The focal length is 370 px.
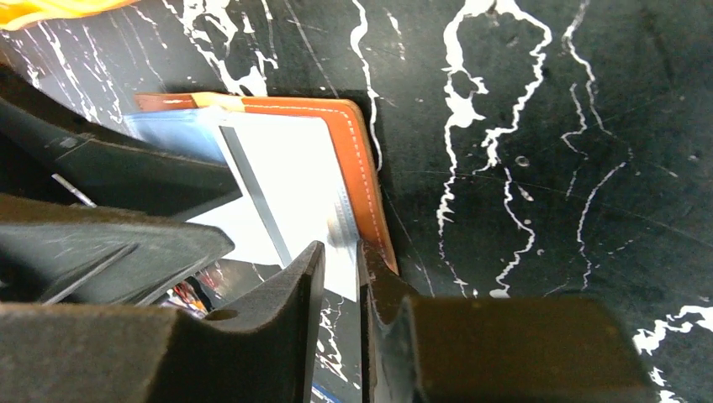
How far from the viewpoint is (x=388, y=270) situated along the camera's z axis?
106 millimetres

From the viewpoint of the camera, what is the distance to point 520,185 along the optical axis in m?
0.099

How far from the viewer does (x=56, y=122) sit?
0.158 metres

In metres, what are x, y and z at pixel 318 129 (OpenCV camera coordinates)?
(-0.014, -0.026, 0.127)

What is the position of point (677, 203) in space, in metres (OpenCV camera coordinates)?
(0.069, 0.000, 0.078)

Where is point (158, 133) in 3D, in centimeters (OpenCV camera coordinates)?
(-10.6, -3.8, 19.3)

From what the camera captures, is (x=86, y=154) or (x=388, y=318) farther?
(x=86, y=154)

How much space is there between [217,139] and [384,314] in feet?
0.413

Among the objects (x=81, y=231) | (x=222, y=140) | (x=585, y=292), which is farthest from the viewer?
(x=222, y=140)

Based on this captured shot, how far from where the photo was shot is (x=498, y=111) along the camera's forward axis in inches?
3.57

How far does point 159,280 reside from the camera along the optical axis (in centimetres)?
15.1

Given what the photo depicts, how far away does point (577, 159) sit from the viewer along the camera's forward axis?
86 mm

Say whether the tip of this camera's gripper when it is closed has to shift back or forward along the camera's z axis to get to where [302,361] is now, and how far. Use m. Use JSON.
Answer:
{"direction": "back", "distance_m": 0.042}

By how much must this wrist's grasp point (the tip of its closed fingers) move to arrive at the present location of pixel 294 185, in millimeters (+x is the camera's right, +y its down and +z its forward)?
(-19, -26, 5)

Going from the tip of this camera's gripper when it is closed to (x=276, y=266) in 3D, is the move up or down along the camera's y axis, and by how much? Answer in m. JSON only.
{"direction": "down", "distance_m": 0.023}

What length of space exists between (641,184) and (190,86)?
0.182m

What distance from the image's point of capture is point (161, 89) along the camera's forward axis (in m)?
0.197

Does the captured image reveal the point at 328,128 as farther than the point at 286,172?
No

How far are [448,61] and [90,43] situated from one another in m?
0.234

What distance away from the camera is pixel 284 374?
0.264 ft

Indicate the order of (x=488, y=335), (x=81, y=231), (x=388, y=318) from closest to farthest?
(x=488, y=335)
(x=388, y=318)
(x=81, y=231)

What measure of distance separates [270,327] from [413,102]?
0.072 meters

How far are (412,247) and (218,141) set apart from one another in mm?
99

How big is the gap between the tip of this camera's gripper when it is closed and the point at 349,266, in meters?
0.025

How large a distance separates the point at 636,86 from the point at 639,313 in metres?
0.064

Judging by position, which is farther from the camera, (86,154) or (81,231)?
(86,154)

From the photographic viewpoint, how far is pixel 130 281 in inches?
5.83
